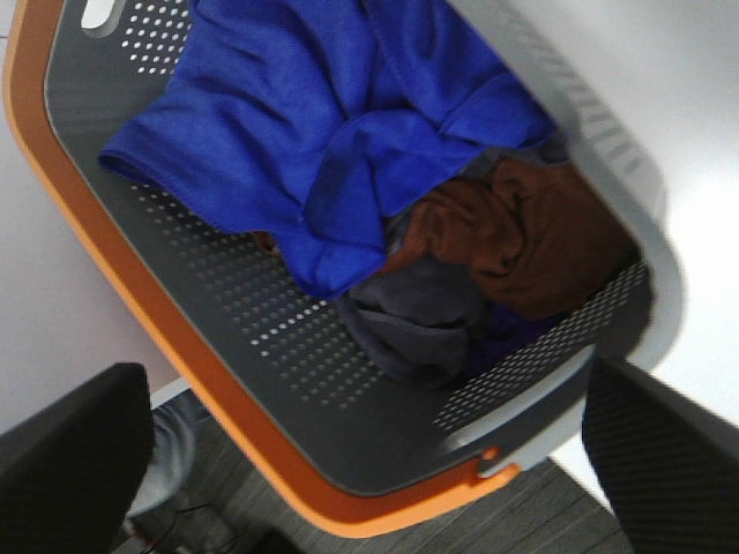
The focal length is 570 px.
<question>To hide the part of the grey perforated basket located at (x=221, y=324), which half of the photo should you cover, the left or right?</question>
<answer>left</answer>
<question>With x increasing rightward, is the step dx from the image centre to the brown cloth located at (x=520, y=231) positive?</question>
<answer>yes</answer>
